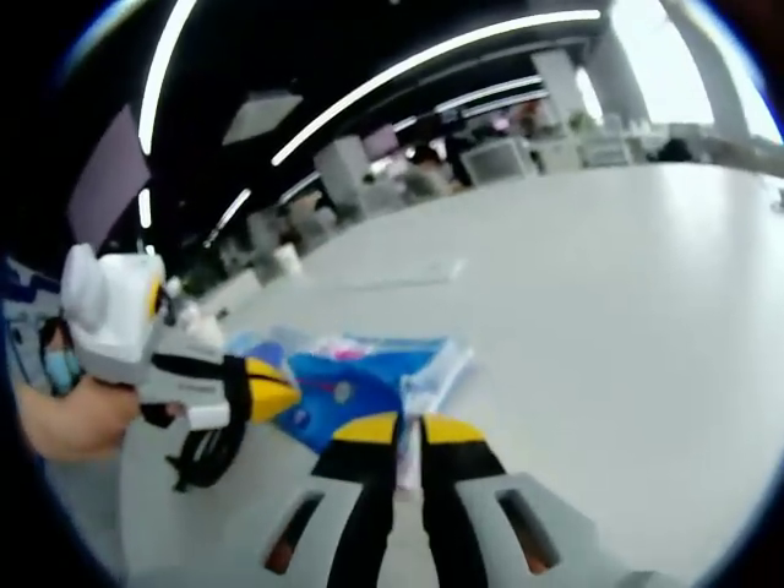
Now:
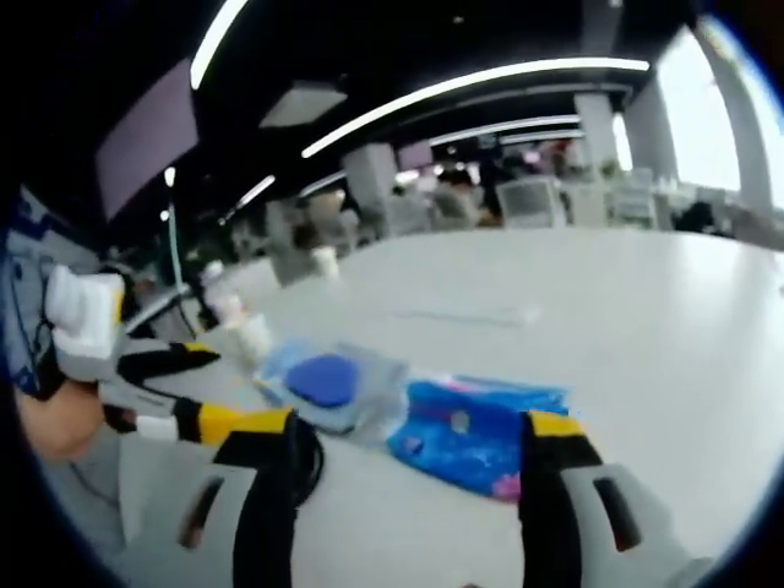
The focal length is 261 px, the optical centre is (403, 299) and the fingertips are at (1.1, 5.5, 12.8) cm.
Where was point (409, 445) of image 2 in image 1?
[296, 419]
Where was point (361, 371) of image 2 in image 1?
[285, 352]
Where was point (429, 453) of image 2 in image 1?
[314, 426]
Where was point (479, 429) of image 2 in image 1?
[362, 398]
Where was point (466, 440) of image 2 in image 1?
[349, 410]
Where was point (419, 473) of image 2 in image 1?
[305, 446]
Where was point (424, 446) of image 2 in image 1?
[310, 419]
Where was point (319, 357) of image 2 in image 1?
[258, 345]
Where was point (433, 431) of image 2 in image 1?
[318, 404]
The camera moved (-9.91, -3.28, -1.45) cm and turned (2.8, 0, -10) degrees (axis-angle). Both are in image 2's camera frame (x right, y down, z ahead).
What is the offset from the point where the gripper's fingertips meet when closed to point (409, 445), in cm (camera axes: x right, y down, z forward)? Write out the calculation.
In image 1: (296, 419)
Lens distortion: too large to triangulate
Estimated depth ≈ 18.5 cm
Right of the camera ≈ 0.5 cm
Down from the camera ≈ 11.7 cm
From the fingertips = (right, down, depth) - fingertips = (0.5, 11.7, 18.5) - (1.1, 5.5, 12.8) = (-0.6, 6.2, 5.7) cm
Between the fingers? no
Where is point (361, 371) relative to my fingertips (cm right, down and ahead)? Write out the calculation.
In image 1: (285, 352)
Lens distortion: too large to triangulate
Estimated depth ≈ 28.9 cm
Right of the camera ≈ -4.8 cm
Down from the camera ≈ 8.3 cm
From the fingertips = (right, down, depth) - fingertips = (-4.8, 8.3, 28.9) - (1.1, 5.5, 12.8) = (-5.9, 2.8, 16.1) cm
Between the fingers? no
